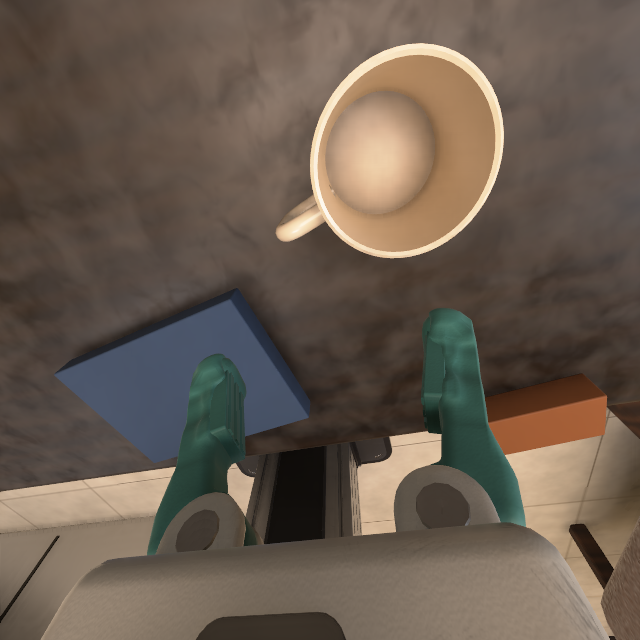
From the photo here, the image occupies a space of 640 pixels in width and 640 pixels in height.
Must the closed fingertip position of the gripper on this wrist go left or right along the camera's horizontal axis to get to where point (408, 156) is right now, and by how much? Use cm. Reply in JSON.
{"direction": "right", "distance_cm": 6.1}

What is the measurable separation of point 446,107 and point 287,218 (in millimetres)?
111

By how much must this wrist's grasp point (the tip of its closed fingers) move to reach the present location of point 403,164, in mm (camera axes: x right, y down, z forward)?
(58, -128, 102)

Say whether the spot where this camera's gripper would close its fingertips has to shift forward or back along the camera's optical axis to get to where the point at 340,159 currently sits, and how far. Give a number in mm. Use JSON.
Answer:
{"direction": "forward", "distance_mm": 102}

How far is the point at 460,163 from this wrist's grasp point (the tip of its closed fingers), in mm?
143

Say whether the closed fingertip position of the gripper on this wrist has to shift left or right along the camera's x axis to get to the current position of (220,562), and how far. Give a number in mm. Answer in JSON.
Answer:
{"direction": "left", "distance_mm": 18}

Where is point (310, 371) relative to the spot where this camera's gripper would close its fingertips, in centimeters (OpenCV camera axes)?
(-1.4, 4.3, 21.3)

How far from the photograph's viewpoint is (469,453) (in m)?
0.065

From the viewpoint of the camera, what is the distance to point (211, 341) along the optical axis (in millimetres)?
287

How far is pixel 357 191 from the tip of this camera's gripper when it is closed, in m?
0.161

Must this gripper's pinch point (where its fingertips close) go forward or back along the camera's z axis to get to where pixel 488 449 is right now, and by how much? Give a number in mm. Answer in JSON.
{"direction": "back", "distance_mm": 57}

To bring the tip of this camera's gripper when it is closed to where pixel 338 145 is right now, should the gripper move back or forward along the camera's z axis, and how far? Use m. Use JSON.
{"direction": "forward", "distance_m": 0.097}

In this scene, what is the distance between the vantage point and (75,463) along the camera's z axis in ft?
1.436

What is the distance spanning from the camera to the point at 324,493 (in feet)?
1.996

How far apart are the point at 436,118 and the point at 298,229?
4.71 inches

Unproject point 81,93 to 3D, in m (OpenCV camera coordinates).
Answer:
(-0.168, -0.159, 0.214)

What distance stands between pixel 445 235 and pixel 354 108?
118mm

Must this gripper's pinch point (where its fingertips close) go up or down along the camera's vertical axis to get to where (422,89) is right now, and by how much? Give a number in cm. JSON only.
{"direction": "up", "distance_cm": 14.6}

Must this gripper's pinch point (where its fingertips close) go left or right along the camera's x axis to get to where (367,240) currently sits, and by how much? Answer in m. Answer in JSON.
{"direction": "right", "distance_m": 0.025}

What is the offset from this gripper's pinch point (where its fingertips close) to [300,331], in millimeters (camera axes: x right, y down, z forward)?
(-23, -2, 187)
